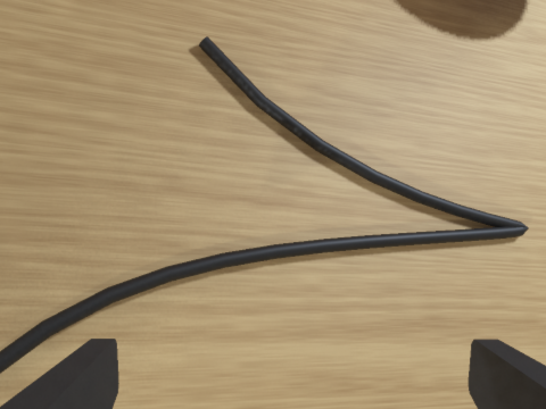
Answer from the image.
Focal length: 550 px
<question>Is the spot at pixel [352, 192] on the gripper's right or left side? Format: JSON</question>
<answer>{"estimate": "right"}</answer>
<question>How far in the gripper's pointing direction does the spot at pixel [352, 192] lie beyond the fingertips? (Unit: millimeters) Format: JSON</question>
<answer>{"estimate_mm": 133}</answer>
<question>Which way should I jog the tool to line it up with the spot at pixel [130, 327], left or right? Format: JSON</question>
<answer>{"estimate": "left"}</answer>
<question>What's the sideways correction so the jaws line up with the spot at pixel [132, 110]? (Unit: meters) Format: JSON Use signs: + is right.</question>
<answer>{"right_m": -0.07}</answer>
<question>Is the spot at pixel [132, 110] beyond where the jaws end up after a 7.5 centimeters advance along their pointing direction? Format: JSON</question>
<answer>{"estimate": true}</answer>
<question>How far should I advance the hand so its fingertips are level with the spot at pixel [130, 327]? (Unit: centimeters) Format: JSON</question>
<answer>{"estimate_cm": 6}</answer>
